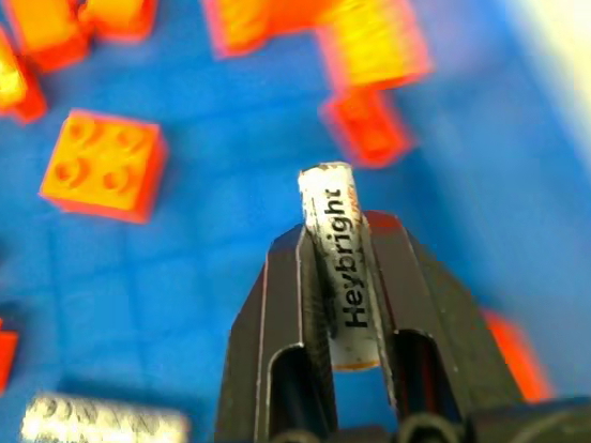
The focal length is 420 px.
Has pixel (x=281, y=109) got more than 0.3 metres of space between it and the camera? Reply YES or NO.
=> NO
Please report the distance between the lens and pixel (x=272, y=360).
=> It's about 0.063 metres away.
What is the direct line distance between pixel (x=160, y=442) and pixel (x=103, y=16)?
=> Estimated: 0.153 metres.
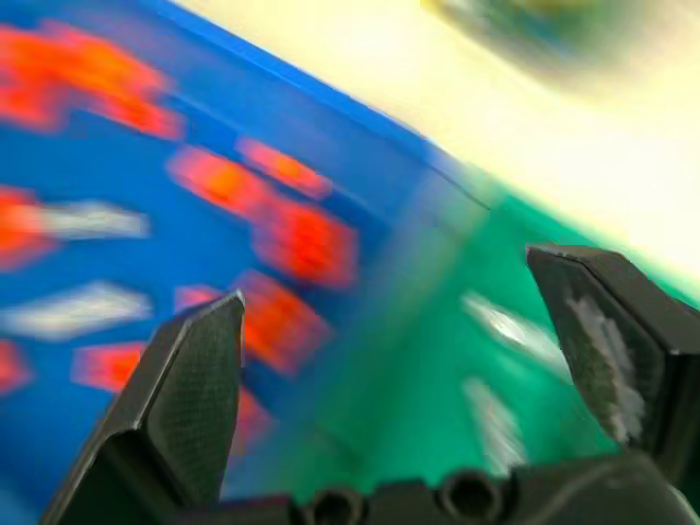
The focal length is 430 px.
Has pixel (x=323, y=174) got more than 0.6 metres of space between it and the camera? Reply YES or NO.
=> NO
Please report the distance between the lens and pixel (x=170, y=369).
=> It's about 0.068 metres away.
What is the direct line distance between pixel (x=47, y=312) and pixel (x=216, y=289)?
=> Estimated: 0.071 metres.
